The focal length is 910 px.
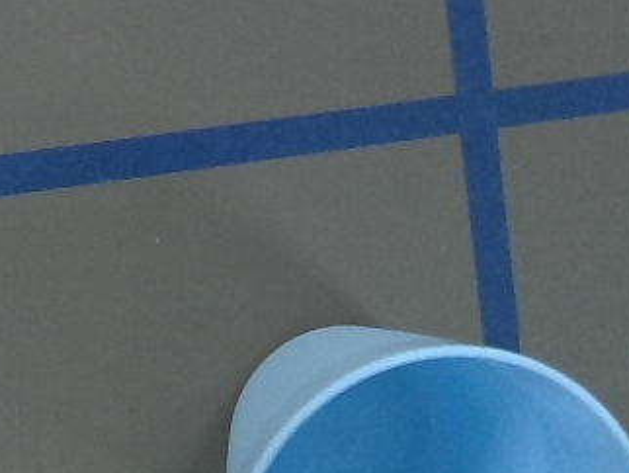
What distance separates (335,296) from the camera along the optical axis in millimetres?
235

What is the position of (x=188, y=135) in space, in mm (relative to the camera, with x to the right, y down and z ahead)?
(-31, -25, 222)

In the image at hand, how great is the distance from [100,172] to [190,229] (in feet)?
0.086

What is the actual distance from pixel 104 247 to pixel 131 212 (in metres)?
0.011

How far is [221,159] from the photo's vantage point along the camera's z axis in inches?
8.85

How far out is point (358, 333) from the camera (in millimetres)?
213

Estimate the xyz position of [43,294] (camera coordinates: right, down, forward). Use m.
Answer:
(-0.066, 0.014, 0.219)

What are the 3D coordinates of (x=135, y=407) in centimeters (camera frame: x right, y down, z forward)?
(-4.5, 4.3, 22.7)

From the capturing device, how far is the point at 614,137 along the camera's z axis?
246 mm

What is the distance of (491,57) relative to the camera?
0.776 feet

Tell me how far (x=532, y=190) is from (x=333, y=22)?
69 millimetres

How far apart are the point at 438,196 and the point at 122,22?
9.2 cm

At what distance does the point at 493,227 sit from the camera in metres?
0.241

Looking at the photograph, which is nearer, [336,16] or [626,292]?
[336,16]

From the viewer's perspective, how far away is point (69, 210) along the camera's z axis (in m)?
0.218

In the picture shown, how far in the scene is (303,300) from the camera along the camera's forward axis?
23.3 cm

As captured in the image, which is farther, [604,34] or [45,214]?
[604,34]

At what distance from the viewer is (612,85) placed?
24.4 cm

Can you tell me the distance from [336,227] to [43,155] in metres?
0.075

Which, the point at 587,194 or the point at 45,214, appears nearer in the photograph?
the point at 45,214

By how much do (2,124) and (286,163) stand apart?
0.070 metres
